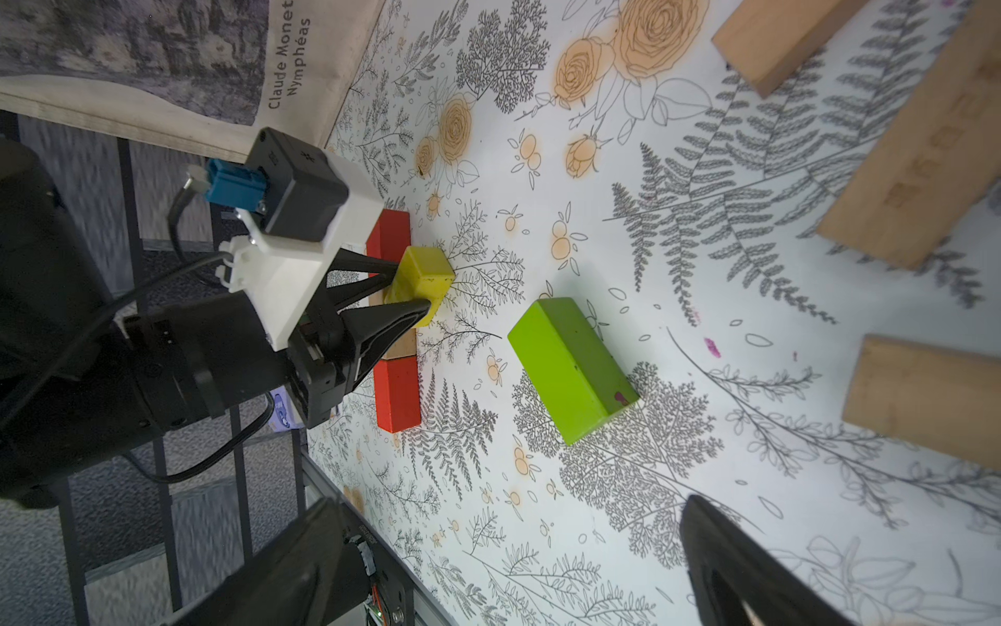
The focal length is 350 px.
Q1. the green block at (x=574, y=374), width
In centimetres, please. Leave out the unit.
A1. 4.0

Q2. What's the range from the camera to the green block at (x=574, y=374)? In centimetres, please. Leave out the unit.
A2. 15.9

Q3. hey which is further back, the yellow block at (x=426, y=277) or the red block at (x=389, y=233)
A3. red block

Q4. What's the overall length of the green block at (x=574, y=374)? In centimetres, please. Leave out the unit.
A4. 6.1

